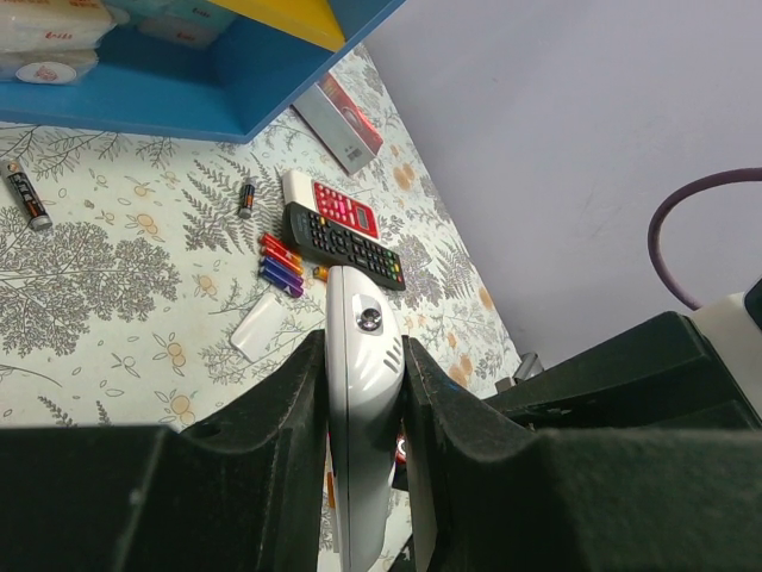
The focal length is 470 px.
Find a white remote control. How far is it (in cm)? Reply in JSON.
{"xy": [362, 405], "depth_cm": 10.9}
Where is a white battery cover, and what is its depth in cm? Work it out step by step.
Position in the image: (256, 328)
Edge pixels: (248, 313), (276, 334)
Apparent size = √((276 - 248)² + (334 - 313)²) = 35 px
Real size ≈ 2.8 cm
Distance from the camera = focal length · real size / apparent size = 470 · 2.8 / 35 = 37.6 cm
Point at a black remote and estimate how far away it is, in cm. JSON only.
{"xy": [345, 244], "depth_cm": 46.9}
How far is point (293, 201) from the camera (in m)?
0.43
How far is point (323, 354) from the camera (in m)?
0.12
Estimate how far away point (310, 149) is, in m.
0.53
